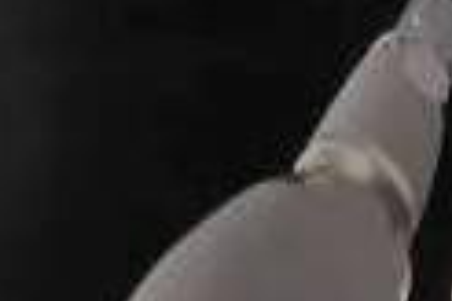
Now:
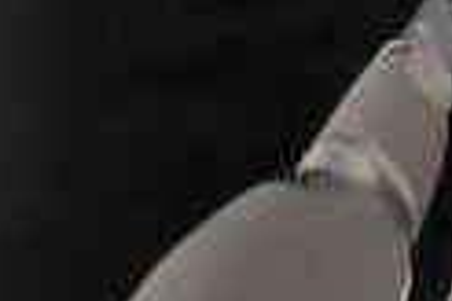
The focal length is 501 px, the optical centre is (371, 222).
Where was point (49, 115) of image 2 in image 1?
[57, 58]
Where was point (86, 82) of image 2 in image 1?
[93, 24]
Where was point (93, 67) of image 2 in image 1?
[100, 10]
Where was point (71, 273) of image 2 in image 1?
[81, 213]
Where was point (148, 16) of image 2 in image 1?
out of view
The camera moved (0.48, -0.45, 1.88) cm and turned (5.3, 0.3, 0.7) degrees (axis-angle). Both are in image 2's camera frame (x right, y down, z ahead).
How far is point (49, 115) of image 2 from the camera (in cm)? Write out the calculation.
Match in image 1: (57, 58)
Lens distortion: too large to triangulate
Depth by eye: about 96.1 cm
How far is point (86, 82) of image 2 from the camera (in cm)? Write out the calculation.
Match in image 1: (93, 24)
Lens distortion: too large to triangulate
Depth by eye: about 96.0 cm
